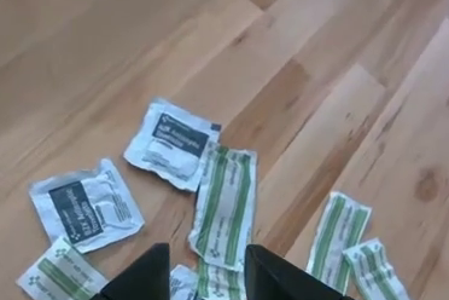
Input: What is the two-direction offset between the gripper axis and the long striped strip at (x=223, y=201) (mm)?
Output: right: 24, down: 35
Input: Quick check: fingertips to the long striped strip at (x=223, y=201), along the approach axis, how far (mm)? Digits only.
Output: 145
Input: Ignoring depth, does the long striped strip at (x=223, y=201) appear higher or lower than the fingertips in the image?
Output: higher
